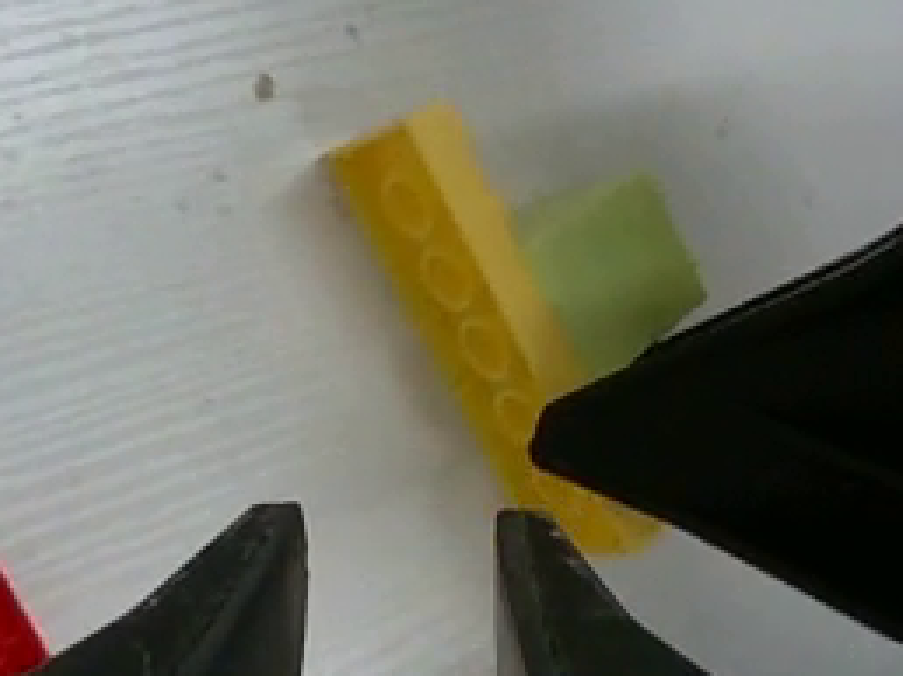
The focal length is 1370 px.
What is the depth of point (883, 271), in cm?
21.8
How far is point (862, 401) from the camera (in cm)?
22.4
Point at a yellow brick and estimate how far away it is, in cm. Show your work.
Pixel: (435, 222)
Edges: (390, 129), (592, 552)
Size in the image = √((592 − 390)² + (552 − 129)²) = 469 px
Physical size ≈ 9.5 cm
Depth = focal length × physical size / size in the image = 1370 × 9.5 / 469 = 27.8 cm
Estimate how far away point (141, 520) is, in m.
0.243
